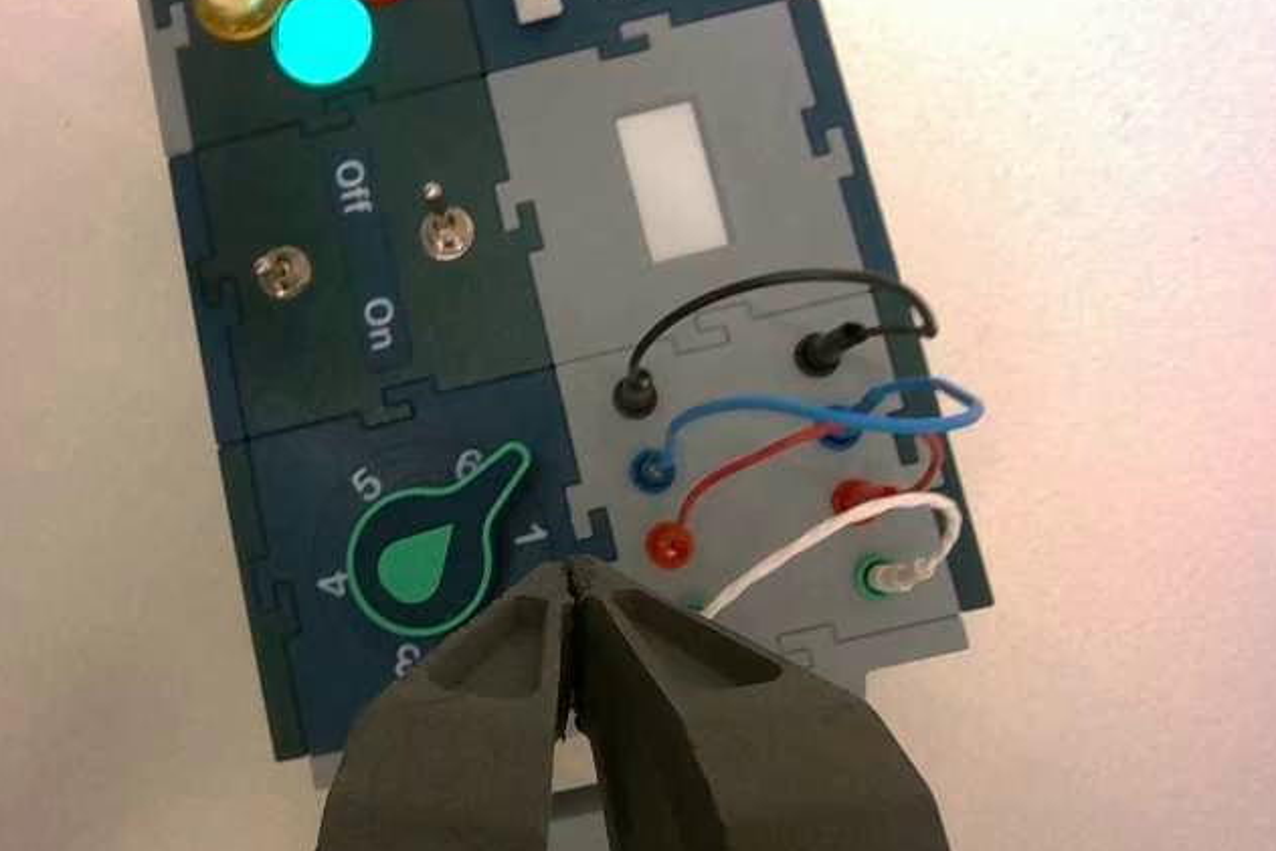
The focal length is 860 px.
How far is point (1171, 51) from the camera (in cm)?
34.9
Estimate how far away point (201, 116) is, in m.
0.285
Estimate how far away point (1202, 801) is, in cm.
31.7
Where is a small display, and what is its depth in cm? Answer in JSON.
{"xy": [672, 180], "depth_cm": 27.0}
